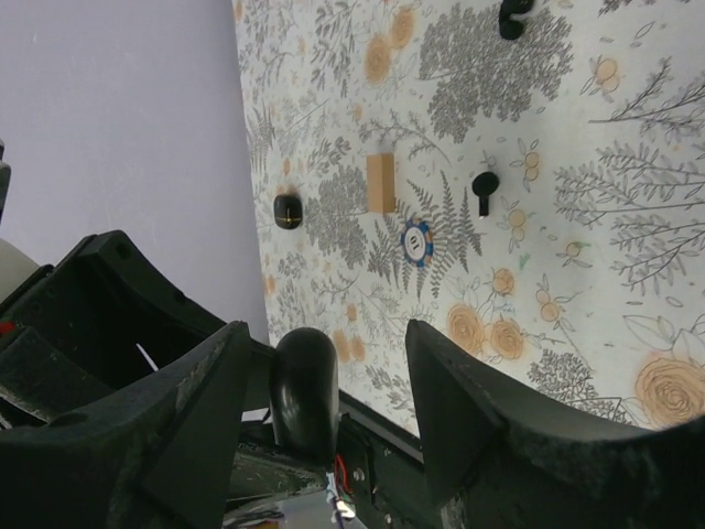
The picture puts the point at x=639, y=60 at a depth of 0.229 m.
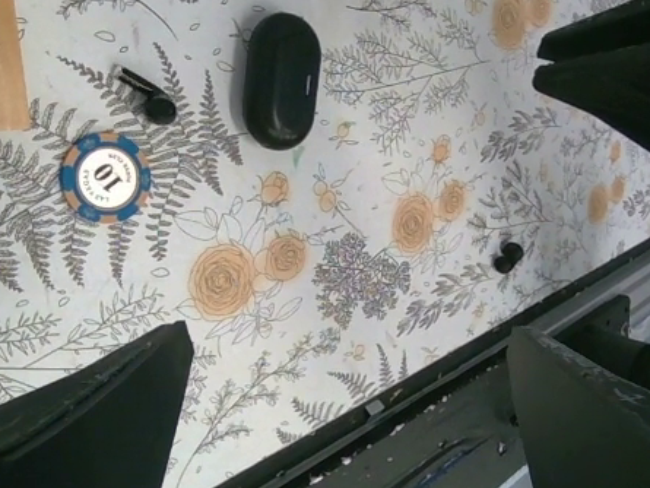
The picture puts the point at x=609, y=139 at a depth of 0.581 m.
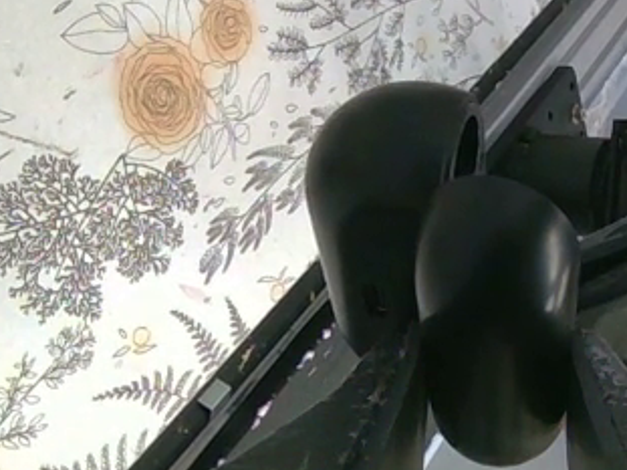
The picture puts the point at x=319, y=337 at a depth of 0.423 m.
